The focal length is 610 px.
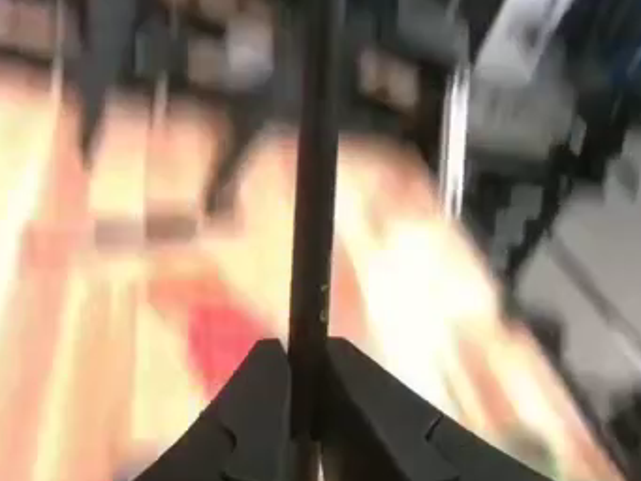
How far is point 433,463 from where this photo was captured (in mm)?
64

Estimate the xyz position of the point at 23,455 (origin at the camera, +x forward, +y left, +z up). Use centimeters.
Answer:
(27.7, 14.4, -10.5)

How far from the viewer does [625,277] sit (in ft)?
7.628

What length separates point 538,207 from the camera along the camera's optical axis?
32.89 inches

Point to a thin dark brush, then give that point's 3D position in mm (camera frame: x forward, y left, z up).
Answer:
(309,164), at (94, 2, 12)

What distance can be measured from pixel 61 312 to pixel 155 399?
0.280 feet

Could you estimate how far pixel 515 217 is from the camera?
0.837 metres

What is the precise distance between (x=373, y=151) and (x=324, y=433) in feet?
2.176

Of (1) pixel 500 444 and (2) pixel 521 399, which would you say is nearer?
(1) pixel 500 444

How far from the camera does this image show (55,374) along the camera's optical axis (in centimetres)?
32.1

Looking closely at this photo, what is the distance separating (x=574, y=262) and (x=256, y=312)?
83.18 inches

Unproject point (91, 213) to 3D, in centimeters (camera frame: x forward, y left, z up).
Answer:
(45.2, 17.7, 2.1)

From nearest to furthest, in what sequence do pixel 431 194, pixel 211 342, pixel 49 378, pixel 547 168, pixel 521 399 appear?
pixel 49 378
pixel 211 342
pixel 521 399
pixel 431 194
pixel 547 168

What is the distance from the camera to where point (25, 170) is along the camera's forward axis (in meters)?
0.471

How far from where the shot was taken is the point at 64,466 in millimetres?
280

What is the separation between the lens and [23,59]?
62.4 cm

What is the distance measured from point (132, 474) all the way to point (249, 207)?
287 millimetres
